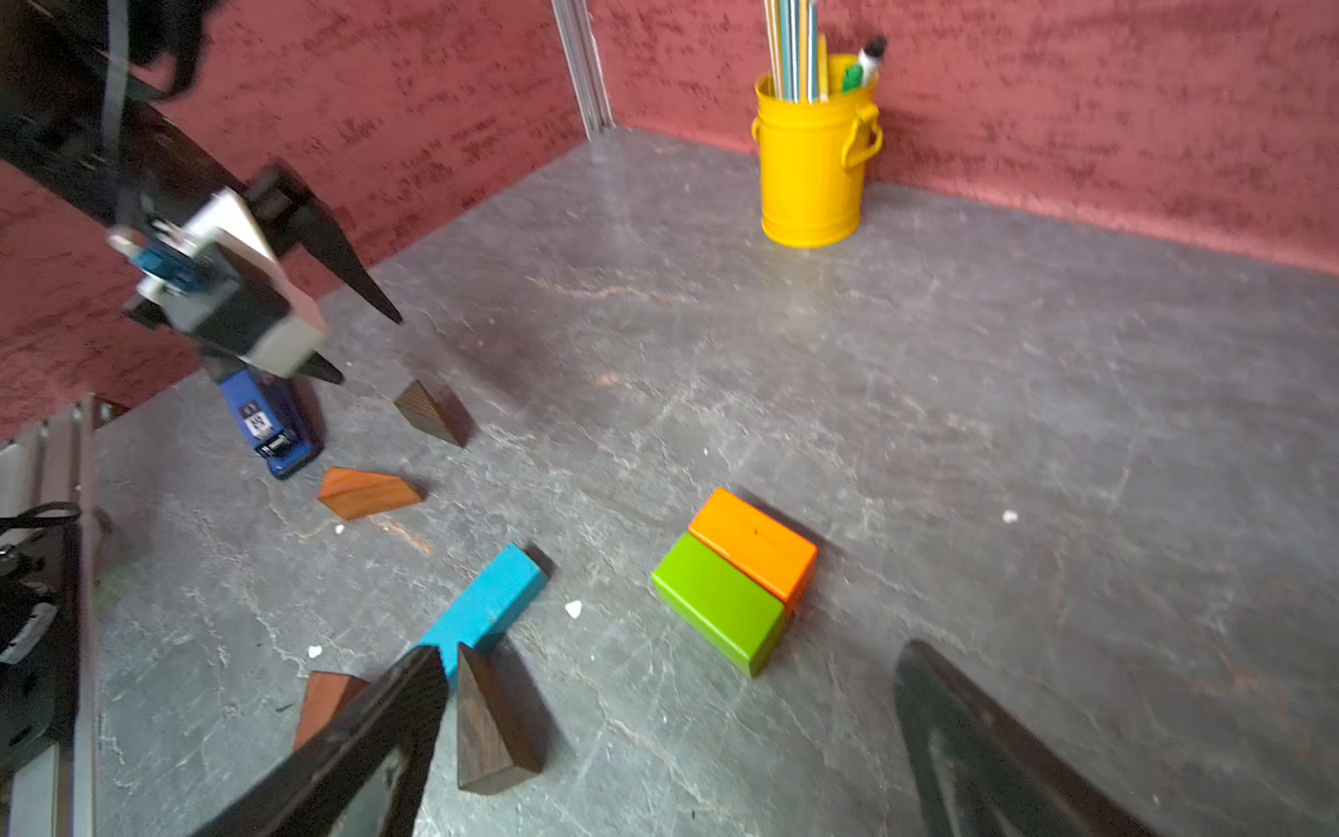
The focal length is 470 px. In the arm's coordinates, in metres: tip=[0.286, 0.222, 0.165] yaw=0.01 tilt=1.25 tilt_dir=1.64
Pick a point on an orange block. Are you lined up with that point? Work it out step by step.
Orange block: at (769, 553)
Where the gripper would land if lowered straight down: (730, 802)
Gap right in the picture ≈ 0.031 m
Gap up in the picture ≈ 0.087 m
Picture right, in the arm's axes = (cos(yaw), sin(yaw)) = (cos(0.01), sin(0.01)) = (1.000, 0.010)
Picture up, in the arm's axes = (-sin(yaw), cos(yaw)) = (-0.010, 1.000)
Move = gap right * picture right + gap up * picture up = 0.031 * (1.000, 0.010) + 0.087 * (-0.010, 1.000) = (0.030, 0.087) m
Target = tip + move = (0.286, 0.222) + (0.030, 0.087) = (0.316, 0.309) m
Length of the move = sqrt(0.030^2 + 0.087^2) = 0.092 m
Lined up (within 0.02 m)? 0.092 >= 0.02, so no
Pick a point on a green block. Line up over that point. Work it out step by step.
Green block: at (736, 614)
Where the gripper would land if lowered straight down: (730, 802)
Gap right in the picture ≈ 0.012 m
Gap up in the picture ≈ 0.061 m
Picture right, in the arm's axes = (cos(yaw), sin(yaw)) = (cos(0.01), sin(0.01)) = (1.000, 0.010)
Picture up, in the arm's axes = (-sin(yaw), cos(yaw)) = (-0.010, 1.000)
Move = gap right * picture right + gap up * picture up = 0.012 * (1.000, 0.010) + 0.061 * (-0.010, 1.000) = (0.011, 0.061) m
Target = tip + move = (0.286, 0.222) + (0.011, 0.061) = (0.297, 0.283) m
Length of the move = sqrt(0.011^2 + 0.061^2) = 0.062 m
Lined up before the move (within 0.02 m)? 0.062 >= 0.02, so no
